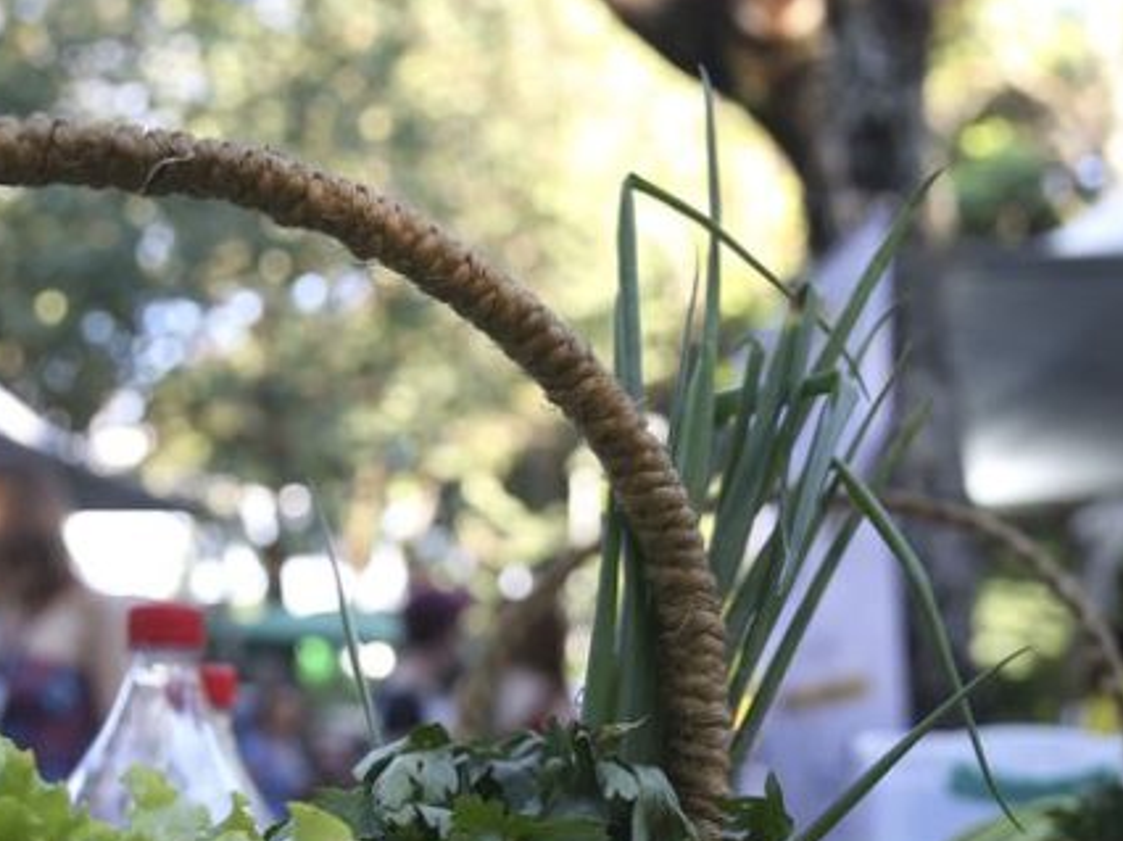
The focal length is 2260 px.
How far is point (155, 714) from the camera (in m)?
2.266
